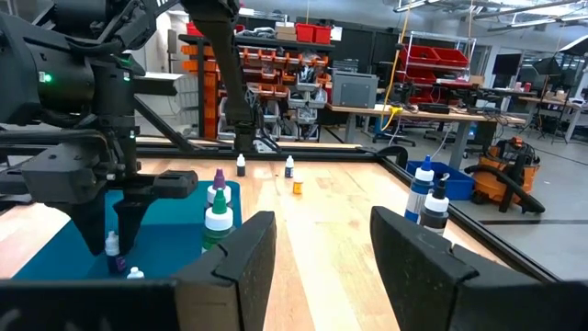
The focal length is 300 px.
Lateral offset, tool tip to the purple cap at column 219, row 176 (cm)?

The left/right displacement of the purple cap at column 219, row 176 relative to the tool tip is 9.8 cm left.

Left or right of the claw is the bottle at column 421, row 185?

Aligning the TCP with the bottle at column 421, row 185 requires a shift to the right.

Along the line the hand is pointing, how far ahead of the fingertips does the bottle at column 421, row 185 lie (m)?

The remaining forward travel before the fingers are even with the bottle at column 421, row 185 is 0.348 m.

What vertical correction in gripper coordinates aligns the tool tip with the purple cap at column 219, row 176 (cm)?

The gripper's vertical error to the purple cap at column 219, row 176, expressed in its own frame, is 7.5 cm down.

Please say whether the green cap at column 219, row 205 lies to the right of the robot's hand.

No

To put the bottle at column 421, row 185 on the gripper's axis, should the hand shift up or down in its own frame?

In gripper coordinates, pointing straight at the bottle at column 421, row 185 requires the gripper to move down.

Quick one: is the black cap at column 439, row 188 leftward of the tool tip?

No

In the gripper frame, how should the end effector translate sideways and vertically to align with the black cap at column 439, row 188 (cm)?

In the gripper's own frame, pointing the fingers straight at the black cap at column 439, row 188 calls for a shift of 17.6 cm right and 10.5 cm down.

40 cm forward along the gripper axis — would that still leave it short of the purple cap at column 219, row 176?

No

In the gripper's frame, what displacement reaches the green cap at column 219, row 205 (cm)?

In the end effector's own frame, reaching the green cap at column 219, row 205 takes a move of 8.6 cm left, 8.4 cm down and 16.8 cm forward.

